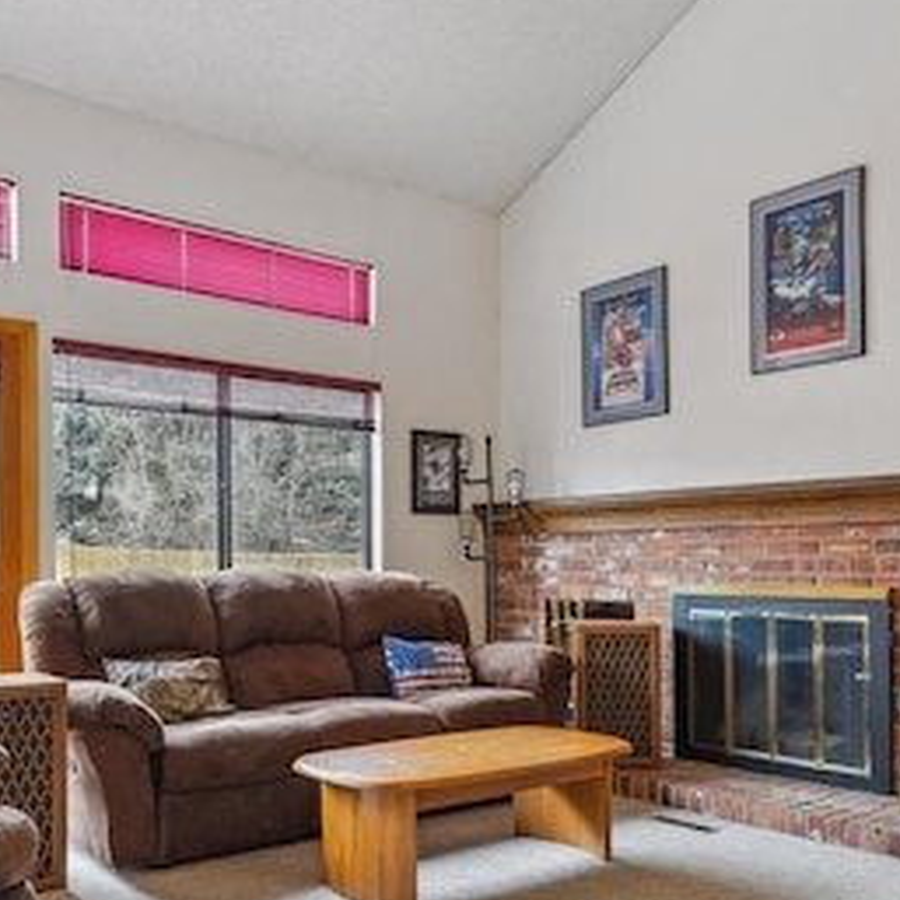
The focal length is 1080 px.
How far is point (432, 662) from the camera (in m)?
4.707
